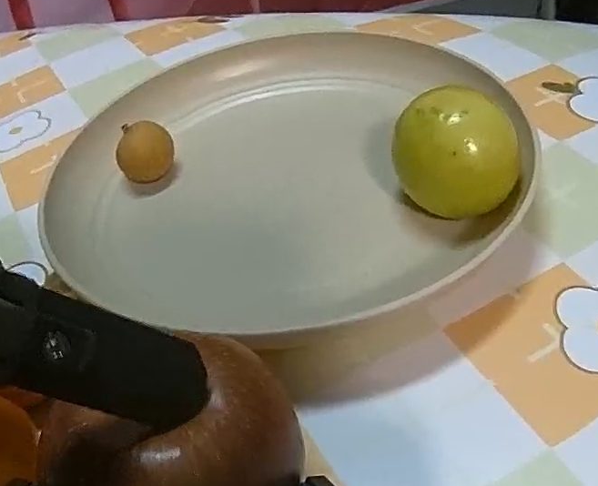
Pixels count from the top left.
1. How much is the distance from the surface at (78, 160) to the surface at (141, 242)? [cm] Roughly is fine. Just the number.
5
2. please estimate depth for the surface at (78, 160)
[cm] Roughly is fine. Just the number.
29
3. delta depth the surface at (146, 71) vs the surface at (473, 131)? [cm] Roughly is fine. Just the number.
16
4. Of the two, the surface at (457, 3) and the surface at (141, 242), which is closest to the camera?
surface at (141, 242)
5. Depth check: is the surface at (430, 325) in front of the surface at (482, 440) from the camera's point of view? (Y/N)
N.
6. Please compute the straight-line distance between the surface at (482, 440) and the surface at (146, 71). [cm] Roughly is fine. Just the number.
30
